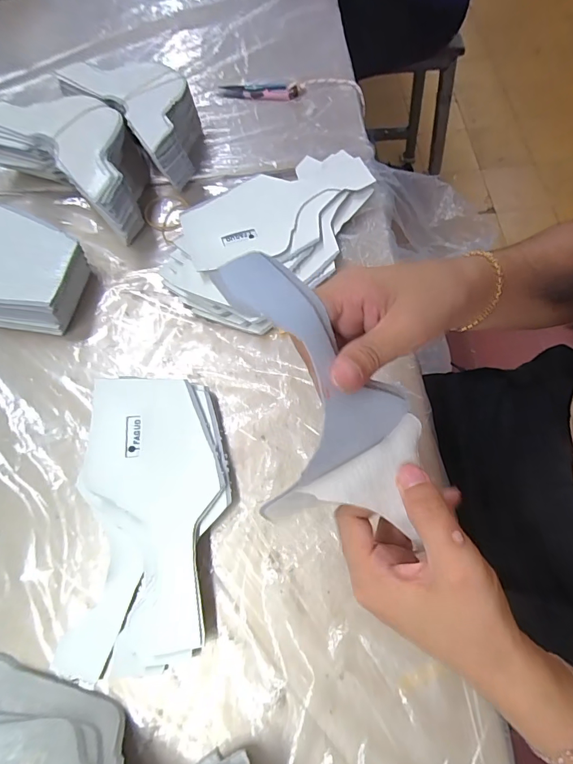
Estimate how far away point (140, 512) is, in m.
0.315
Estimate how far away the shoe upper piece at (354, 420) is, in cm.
21.5
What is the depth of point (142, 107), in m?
0.438
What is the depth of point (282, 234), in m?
0.407
